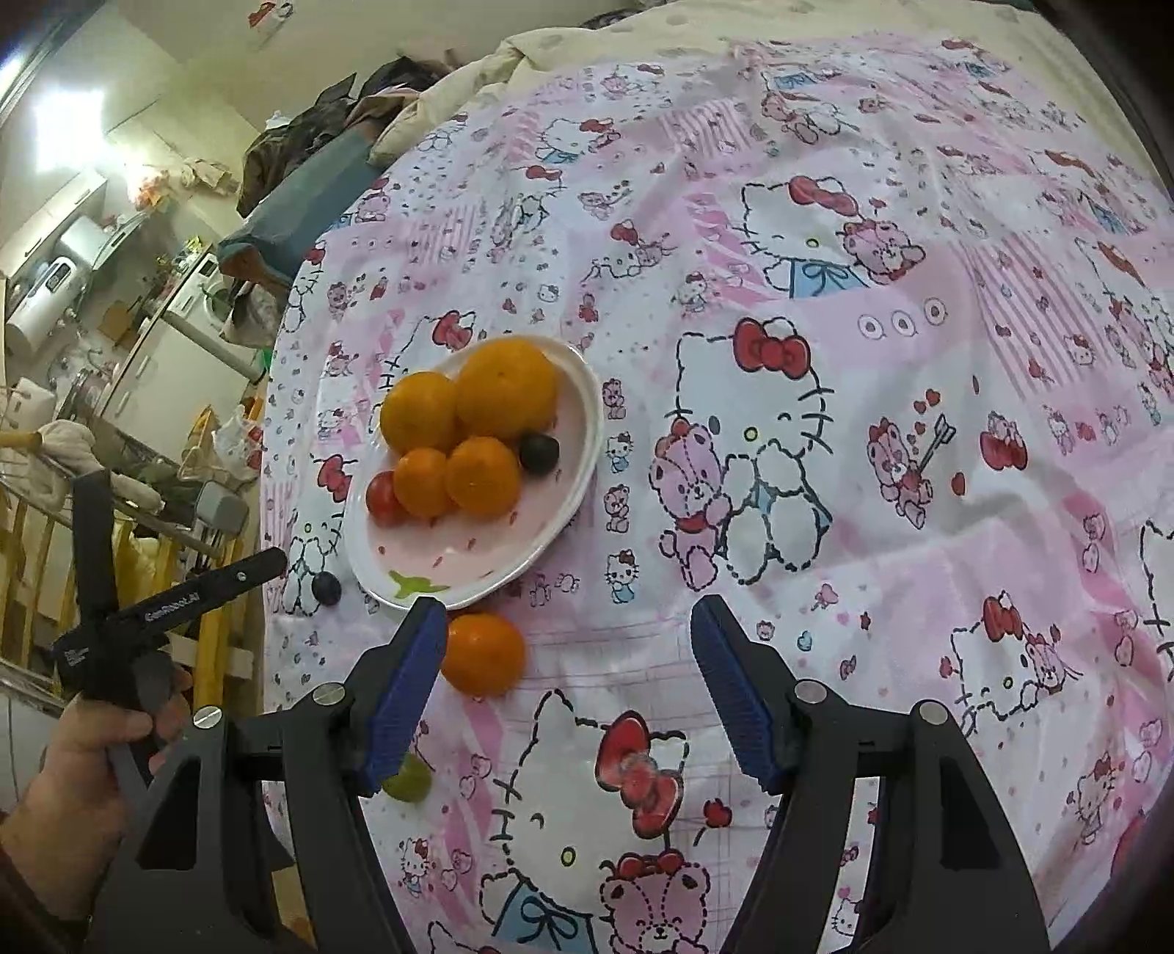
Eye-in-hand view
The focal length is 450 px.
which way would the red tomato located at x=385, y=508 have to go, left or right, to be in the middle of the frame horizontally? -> right
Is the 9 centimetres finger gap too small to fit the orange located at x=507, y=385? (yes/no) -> no
